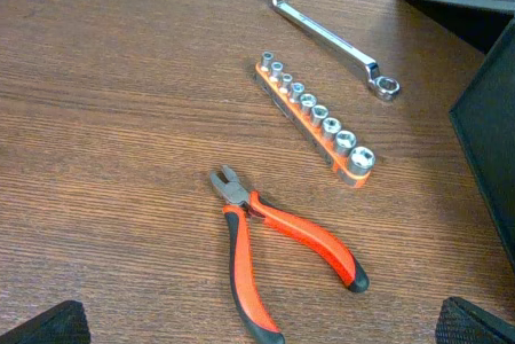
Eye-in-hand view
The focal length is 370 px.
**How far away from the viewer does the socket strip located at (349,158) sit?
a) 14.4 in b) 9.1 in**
b)

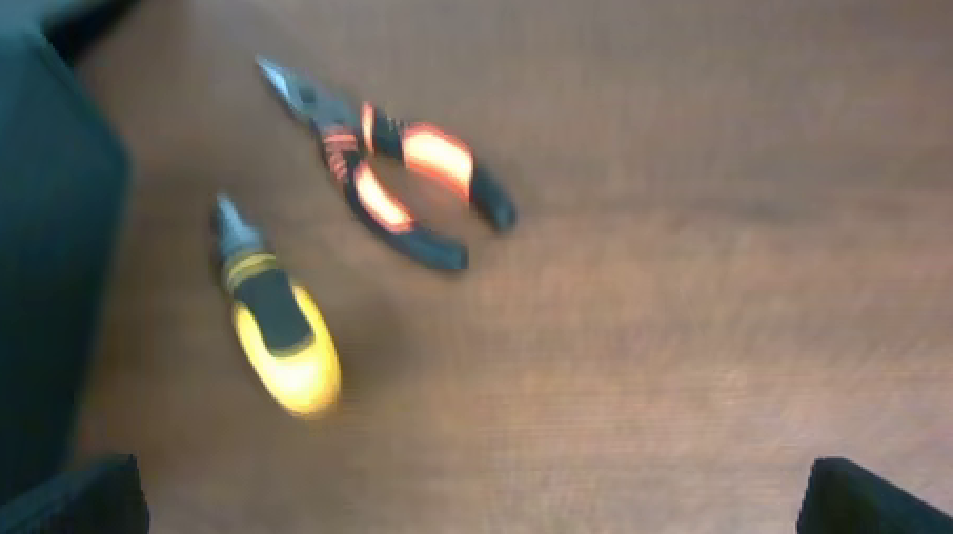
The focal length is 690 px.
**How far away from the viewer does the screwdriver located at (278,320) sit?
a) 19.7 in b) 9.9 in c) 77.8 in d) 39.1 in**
b)

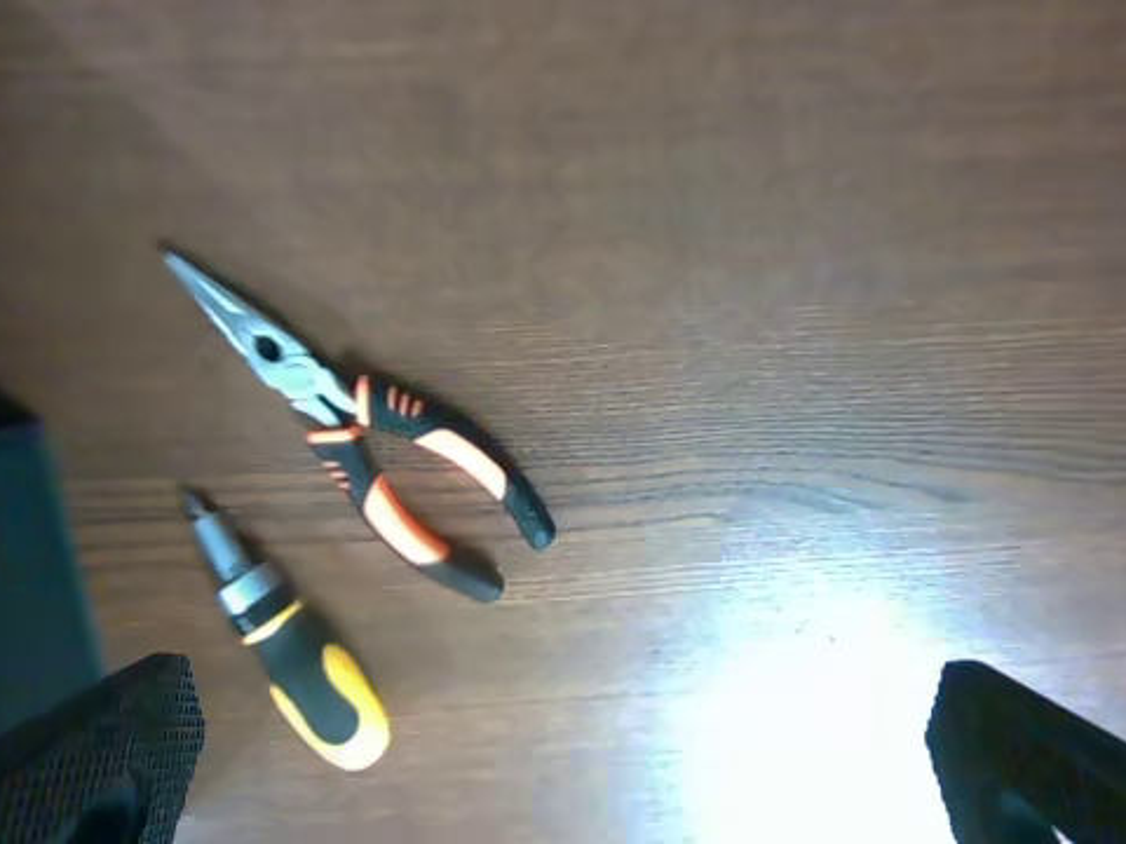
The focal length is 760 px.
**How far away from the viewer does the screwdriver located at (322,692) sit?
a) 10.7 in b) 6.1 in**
a)

